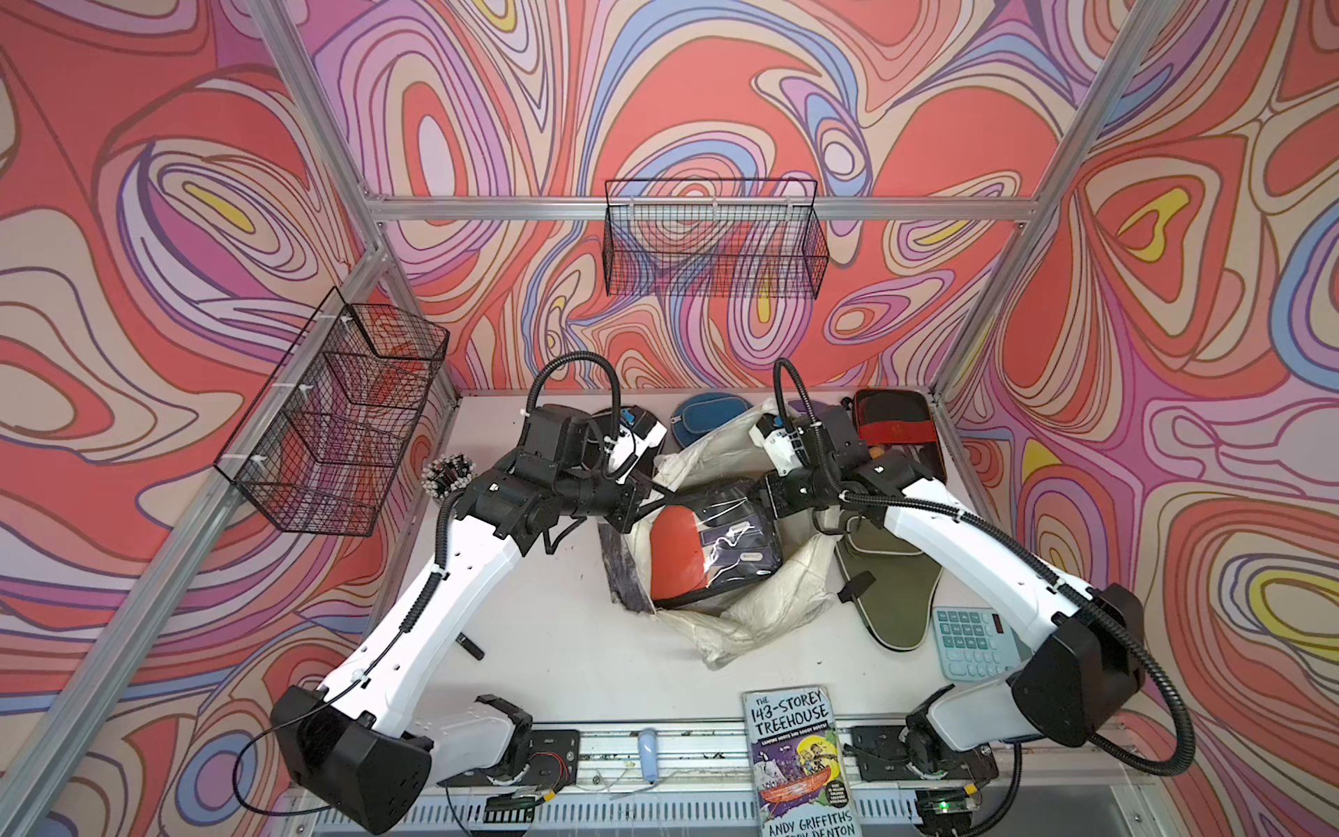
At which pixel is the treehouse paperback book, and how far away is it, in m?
(795, 732), 0.746 m
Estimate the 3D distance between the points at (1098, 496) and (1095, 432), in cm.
10.2
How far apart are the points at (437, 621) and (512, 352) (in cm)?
84.7
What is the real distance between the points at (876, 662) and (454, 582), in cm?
70.3
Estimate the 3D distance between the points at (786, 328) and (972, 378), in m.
0.43
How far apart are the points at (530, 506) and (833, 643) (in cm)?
60.9
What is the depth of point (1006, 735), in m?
0.54
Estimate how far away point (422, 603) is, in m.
0.43
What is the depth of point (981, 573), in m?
0.48
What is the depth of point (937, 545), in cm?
52.2
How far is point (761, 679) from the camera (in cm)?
81.8
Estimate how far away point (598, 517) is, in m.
0.61
